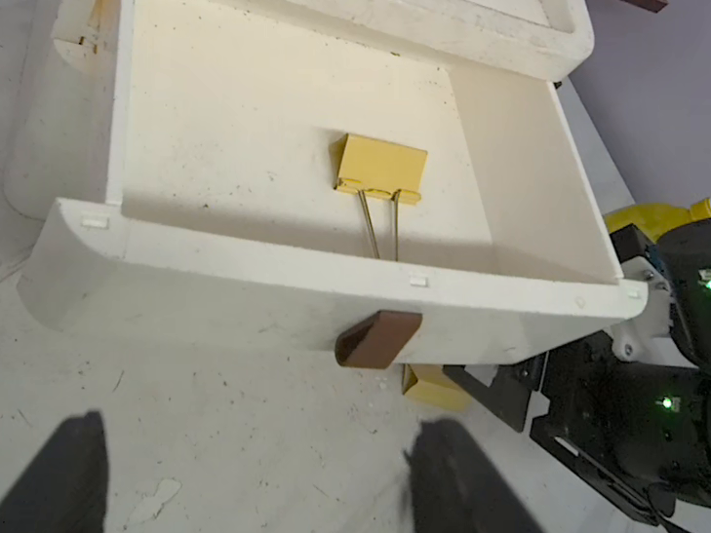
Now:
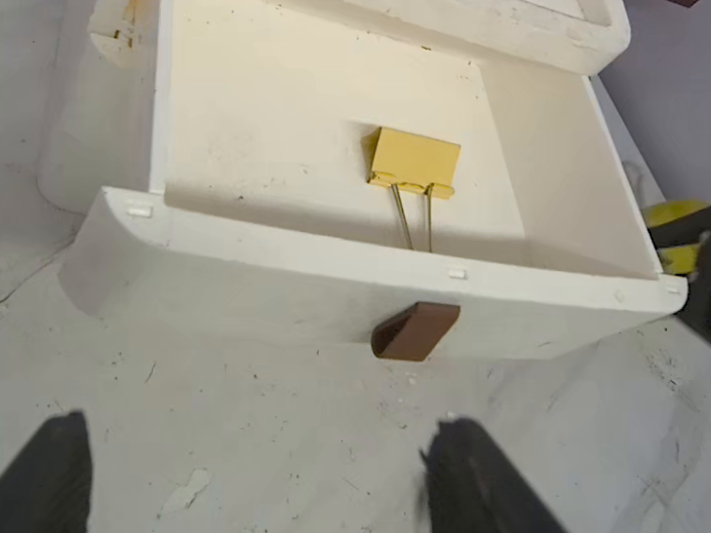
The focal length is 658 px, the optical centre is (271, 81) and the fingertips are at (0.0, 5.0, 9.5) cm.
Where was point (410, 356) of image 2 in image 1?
[373, 364]
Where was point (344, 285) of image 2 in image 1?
[305, 294]
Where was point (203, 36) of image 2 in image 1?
[169, 42]
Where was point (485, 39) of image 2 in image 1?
[449, 46]
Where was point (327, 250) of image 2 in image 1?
[286, 260]
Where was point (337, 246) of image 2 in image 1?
[297, 255]
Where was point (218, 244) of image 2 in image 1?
[175, 255]
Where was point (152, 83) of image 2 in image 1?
[112, 91]
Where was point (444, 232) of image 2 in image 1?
[410, 238]
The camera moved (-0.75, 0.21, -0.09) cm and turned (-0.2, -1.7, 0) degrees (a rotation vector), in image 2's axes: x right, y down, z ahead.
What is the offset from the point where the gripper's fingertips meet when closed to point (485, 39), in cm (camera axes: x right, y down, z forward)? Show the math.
In image 1: (449, 46)
Lens distortion: small
With the camera's turn undone = (449, 46) rotated by (0.2, 1.7, 0) degrees = (470, 43)
Disparity in x = 470 - 485 = -15 px
Pixels from centre = 470 - 271 = 199 px
Depth = (focal length * move right - pixels from centre * move ahead) / disparity = (658 * (-0.75) - 199 * (-0.09)) / (-15) = (-493.5 - (-17.91)) / (-15) = -475.59 / (-15) = 31.7 cm
Right of the camera = (x - centre x) * depth / focal length = (485 - 271) * 31.7 / 658 = 10.3 cm
Down from the camera = (y - centre y) * depth / focal length = (39 - 81) * 31.7 / 658 = -2.0 cm
Offset = (right, down, depth) - fingertips = (10.3, -2.0, 31.7) - (0.0, 5.0, 9.5) = (10.3, -7.0, 22.2) cm
Would closing now pinch that exact spot? no
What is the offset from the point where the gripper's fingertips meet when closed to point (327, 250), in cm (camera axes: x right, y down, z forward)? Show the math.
In image 1: (286, 260)
Lens distortion: small
With the camera's turn undone = (286, 260) rotated by (0.2, 1.7, 0) degrees = (306, 258)
Disparity in x = 306 - 327 = -21 px
Pixels from centre = 306 - 271 = 35 px
Depth = (focal length * move right - pixels from centre * move ahead) / disparity = (658 * (-0.75) - 35 * (-0.09)) / (-21) = (-493.5 - (-3.15)) / (-21) = -490.35 / (-21) = 23.4 cm
Right of the camera ≈ 2.0 cm
Down from the camera ≈ 5.6 cm
Offset = (right, down, depth) - fingertips = (2.0, 5.6, 23.4) - (0.0, 5.0, 9.5) = (2.0, 0.6, 13.9) cm
Would closing now pinch that exact spot? no
